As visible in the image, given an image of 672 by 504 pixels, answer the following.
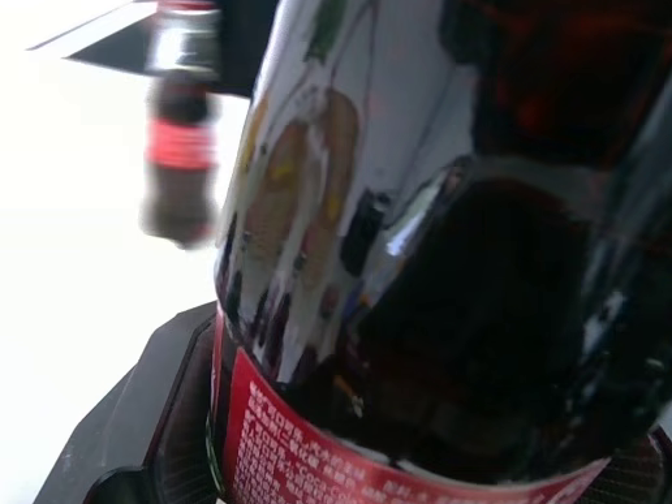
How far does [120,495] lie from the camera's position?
56 millimetres

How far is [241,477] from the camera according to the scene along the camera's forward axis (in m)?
0.063

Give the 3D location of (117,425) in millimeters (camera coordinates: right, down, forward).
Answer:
(-26, 21, 60)

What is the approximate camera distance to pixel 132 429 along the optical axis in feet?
0.196

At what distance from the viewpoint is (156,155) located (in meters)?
0.361

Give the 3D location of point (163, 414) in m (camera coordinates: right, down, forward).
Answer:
(-0.021, 0.020, 0.061)

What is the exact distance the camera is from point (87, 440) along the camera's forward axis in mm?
59

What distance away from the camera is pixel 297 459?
0.182ft

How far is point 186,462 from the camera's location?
0.206 ft

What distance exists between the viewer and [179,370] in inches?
2.64

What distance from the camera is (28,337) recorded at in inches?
9.30

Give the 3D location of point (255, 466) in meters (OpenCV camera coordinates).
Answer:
(-0.010, 0.026, 0.060)
